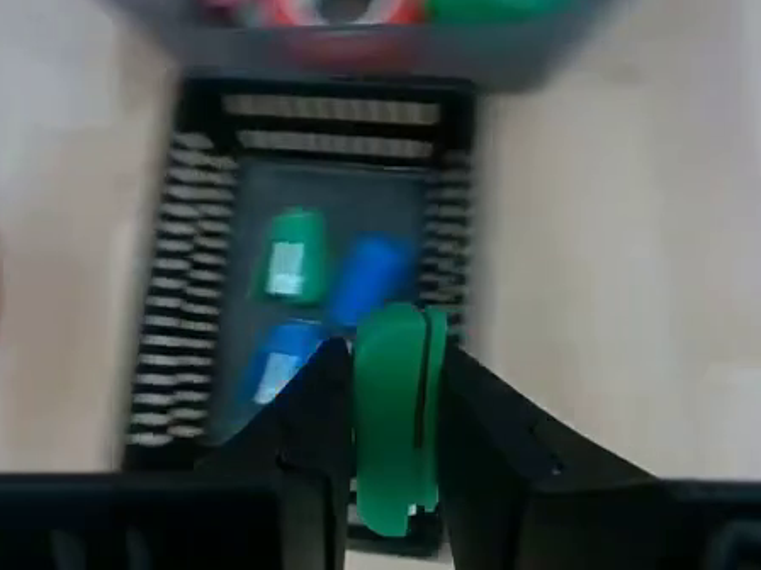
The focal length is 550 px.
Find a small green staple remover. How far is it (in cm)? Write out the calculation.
Pixel: (396, 404)
Edges: (389, 537), (402, 303)
Size in pixels = √((402 - 389)² + (537 - 303)²) = 234 px
Physical size ≈ 4.2 cm
Depth = focal length · physical size / size in pixels = 550 · 4.2 / 234 = 9.9 cm
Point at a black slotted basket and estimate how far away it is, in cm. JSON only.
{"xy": [169, 301], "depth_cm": 19.6}
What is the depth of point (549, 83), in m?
0.235
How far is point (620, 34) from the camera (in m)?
0.235
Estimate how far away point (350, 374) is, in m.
0.091
